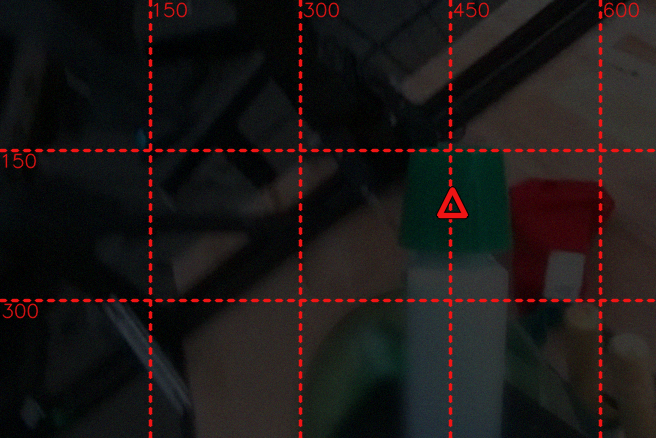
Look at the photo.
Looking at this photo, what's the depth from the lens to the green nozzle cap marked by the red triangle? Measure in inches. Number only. 3
